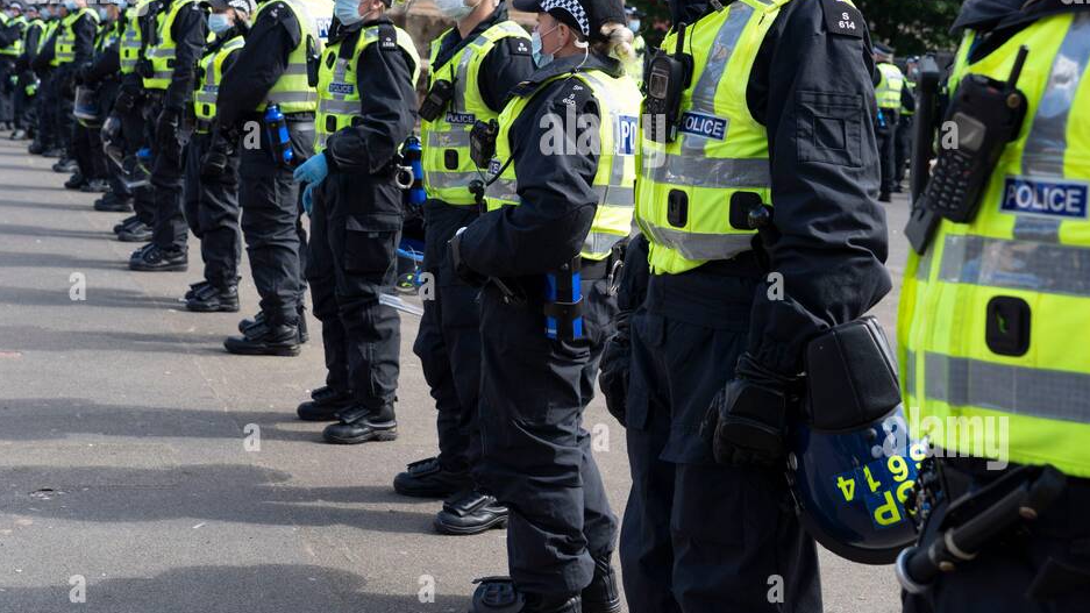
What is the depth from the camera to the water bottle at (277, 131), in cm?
986.7
